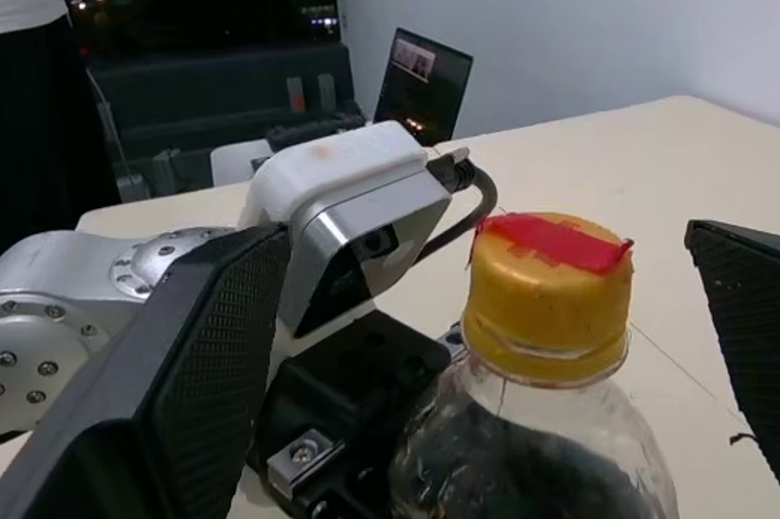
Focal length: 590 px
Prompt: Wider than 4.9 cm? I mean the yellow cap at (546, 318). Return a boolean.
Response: false

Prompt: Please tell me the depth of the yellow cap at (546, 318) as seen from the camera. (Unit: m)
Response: 0.091 m

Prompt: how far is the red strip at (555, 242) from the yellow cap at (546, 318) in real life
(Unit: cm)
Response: 1.2 cm

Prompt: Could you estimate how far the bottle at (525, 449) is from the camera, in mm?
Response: 103 mm

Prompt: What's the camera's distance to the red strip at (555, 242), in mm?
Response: 91 mm

